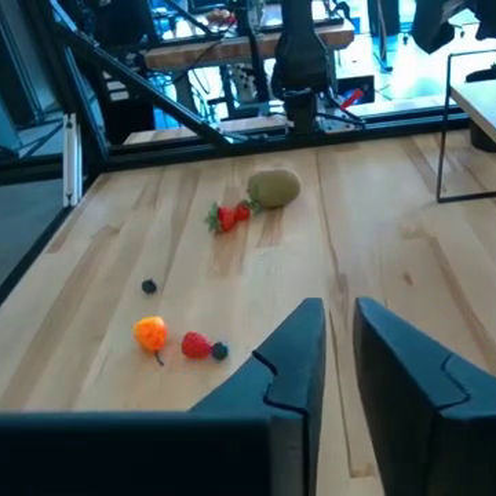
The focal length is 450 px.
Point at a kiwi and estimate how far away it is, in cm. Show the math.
Pixel: (274, 185)
Endpoints: (247, 189), (299, 189)
Apparent size = 299 - 247 = 52 px
Real size ~ 7.0 cm
Depth = focal length * real size / apparent size = 450 * 7.0 / 52 = 60.6 cm
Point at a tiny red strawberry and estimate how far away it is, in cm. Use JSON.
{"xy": [194, 343], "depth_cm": 39.9}
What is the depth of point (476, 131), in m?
0.703
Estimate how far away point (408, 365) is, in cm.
7.1
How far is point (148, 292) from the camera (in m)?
0.488
